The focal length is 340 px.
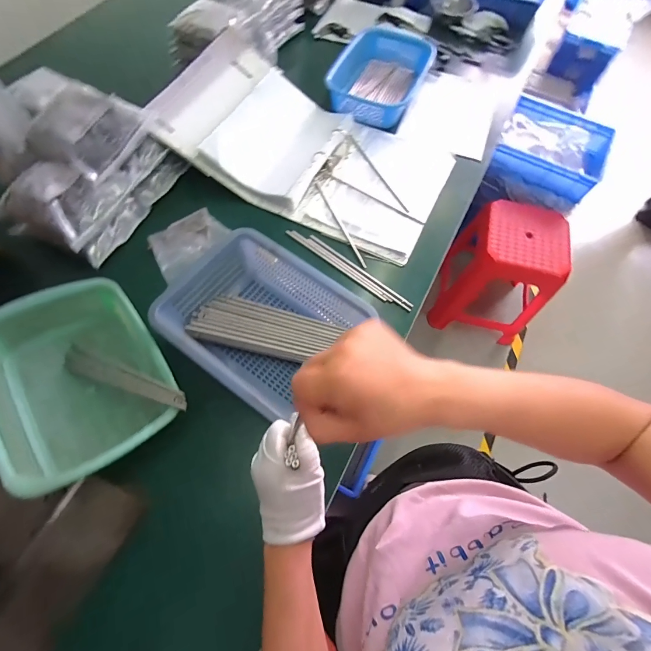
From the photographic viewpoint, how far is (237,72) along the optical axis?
2.476 ft

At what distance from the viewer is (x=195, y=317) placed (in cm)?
58.4

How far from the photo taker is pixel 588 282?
67.83 inches

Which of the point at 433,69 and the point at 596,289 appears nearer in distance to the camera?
the point at 433,69

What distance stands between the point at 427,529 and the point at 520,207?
3.596 ft

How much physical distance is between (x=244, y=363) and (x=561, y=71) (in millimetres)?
2156

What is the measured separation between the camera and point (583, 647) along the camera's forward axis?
169 mm

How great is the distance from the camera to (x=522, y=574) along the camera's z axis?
210 mm

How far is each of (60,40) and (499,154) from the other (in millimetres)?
1222

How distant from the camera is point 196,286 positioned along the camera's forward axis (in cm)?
57.8

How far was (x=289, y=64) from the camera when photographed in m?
0.94

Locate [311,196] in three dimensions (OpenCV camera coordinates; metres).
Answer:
(-0.029, -0.275, 0.729)

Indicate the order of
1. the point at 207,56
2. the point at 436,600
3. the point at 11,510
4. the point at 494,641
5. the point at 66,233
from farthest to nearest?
1. the point at 207,56
2. the point at 66,233
3. the point at 11,510
4. the point at 436,600
5. the point at 494,641

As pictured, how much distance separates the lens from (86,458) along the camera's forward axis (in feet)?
1.59

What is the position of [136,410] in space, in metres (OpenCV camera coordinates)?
(-0.297, 0.133, 0.538)

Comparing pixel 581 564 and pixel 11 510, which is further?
pixel 11 510

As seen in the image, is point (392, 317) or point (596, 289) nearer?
point (392, 317)

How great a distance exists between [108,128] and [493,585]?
835 mm

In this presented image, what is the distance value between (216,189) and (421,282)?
0.48m

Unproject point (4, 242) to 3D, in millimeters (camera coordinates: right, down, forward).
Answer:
(-610, -158, 651)

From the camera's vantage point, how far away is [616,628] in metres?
0.17

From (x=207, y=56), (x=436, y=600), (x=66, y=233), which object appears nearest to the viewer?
(x=436, y=600)

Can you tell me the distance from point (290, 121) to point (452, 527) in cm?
81.9
